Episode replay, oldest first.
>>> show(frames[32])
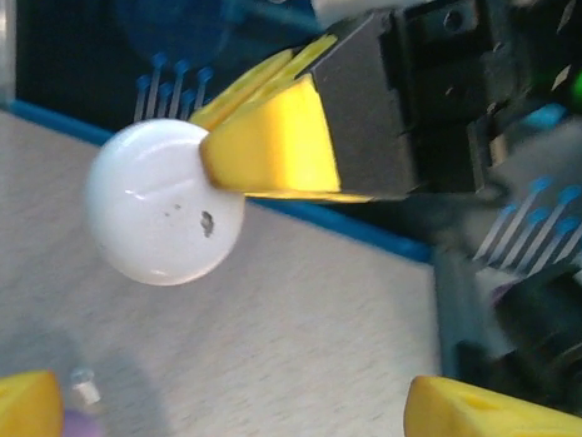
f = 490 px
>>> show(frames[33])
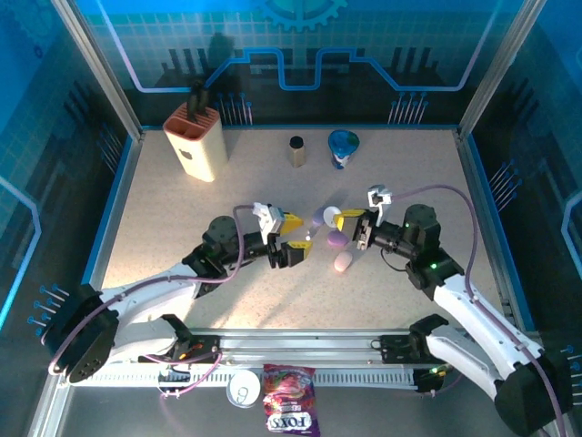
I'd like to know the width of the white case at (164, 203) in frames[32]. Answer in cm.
3.6 centimetres
